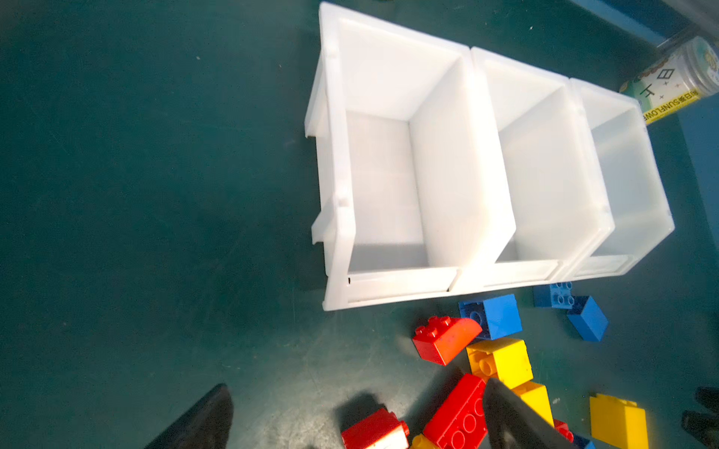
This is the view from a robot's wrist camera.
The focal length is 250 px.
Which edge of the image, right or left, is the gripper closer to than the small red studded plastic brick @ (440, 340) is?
left
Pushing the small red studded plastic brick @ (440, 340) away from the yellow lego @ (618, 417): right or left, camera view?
left
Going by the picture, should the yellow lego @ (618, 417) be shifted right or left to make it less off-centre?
left
